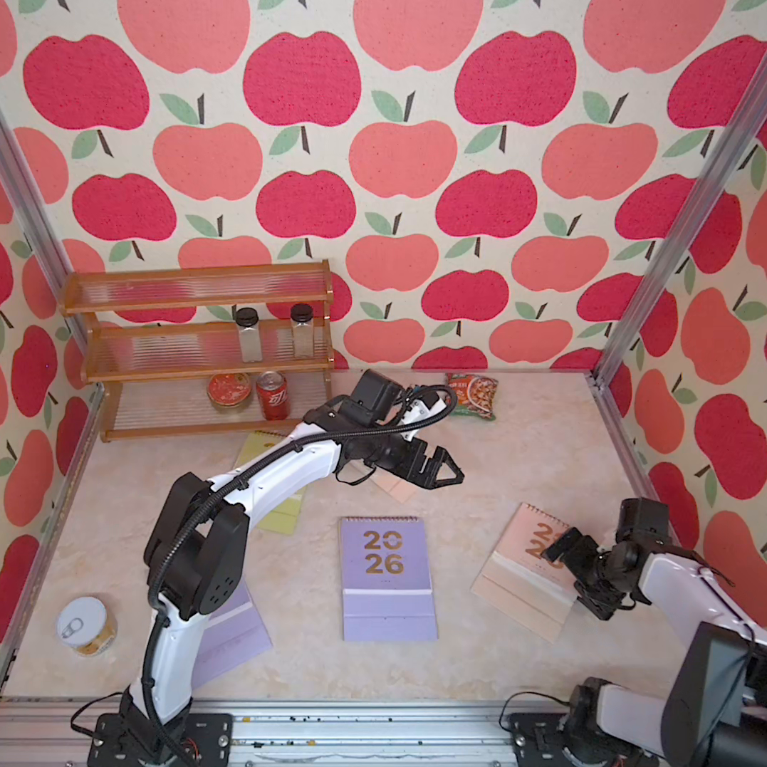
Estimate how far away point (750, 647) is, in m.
0.44
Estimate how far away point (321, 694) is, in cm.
79.8
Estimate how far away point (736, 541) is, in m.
0.83
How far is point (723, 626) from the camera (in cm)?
46.6
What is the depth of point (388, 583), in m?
0.88
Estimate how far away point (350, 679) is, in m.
0.81
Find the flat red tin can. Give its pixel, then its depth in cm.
(228, 392), 112.8 cm
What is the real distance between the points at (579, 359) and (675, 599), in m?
0.80
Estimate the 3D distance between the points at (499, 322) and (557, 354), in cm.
17.7
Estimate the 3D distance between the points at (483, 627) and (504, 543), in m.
0.15
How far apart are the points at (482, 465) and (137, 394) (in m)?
0.78
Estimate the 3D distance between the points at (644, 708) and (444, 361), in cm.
81.5
